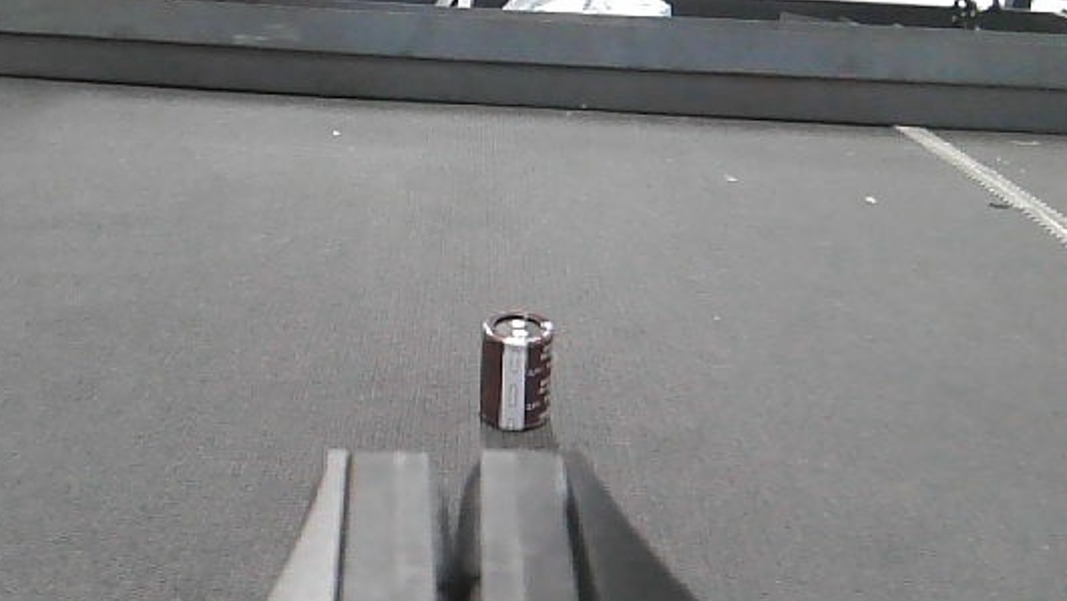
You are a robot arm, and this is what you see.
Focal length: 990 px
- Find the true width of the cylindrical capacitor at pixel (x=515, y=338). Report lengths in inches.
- 1.1 inches, roughly.
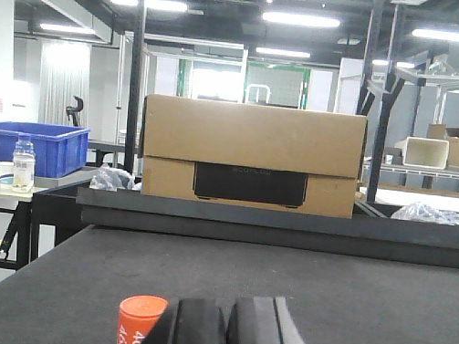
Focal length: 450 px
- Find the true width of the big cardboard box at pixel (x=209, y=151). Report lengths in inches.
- 8.1 inches, roughly.
